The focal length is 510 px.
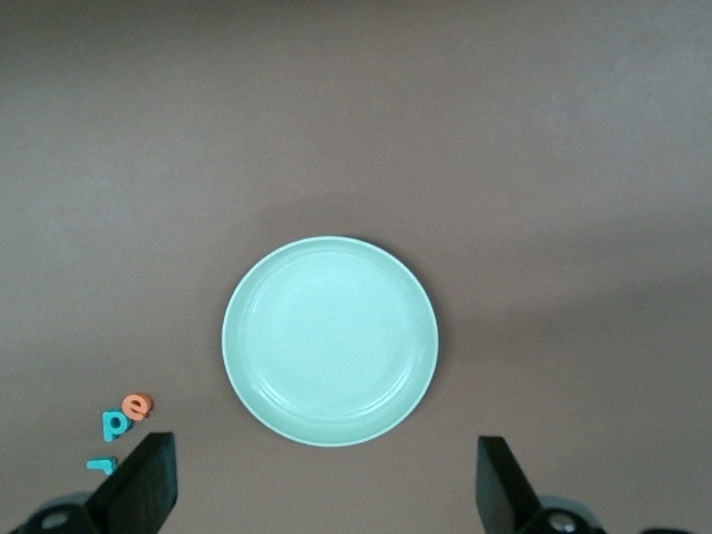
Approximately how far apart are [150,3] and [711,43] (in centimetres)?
51.0

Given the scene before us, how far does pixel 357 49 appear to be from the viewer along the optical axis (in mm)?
462

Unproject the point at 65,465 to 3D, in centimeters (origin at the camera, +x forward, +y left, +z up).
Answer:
(52.6, 29.6, -20.3)

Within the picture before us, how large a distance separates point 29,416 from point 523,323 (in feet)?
1.638

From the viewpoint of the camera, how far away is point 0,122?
19.00 inches

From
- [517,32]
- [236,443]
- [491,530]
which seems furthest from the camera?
[236,443]

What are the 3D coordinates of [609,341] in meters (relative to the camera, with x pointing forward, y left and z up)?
(0.490, -0.245, -0.072)

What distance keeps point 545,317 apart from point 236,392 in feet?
0.989

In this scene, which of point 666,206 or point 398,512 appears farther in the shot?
point 398,512

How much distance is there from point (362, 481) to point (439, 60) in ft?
1.357

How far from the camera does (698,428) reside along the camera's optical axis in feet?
1.634

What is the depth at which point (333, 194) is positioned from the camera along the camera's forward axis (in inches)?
18.89

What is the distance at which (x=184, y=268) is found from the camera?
0.494 meters

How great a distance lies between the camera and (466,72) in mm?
461

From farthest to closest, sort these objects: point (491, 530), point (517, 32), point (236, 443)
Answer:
1. point (236, 443)
2. point (517, 32)
3. point (491, 530)

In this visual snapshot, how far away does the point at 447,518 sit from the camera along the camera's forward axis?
52.0 cm

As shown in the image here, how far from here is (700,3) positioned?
0.447 meters

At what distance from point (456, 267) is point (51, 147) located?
0.399 m

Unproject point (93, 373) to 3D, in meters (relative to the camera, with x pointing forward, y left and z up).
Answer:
(0.511, 0.260, -0.105)

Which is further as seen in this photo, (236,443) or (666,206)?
(236,443)

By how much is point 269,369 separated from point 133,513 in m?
0.378

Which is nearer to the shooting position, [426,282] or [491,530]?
[491,530]

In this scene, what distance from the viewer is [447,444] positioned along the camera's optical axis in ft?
1.669
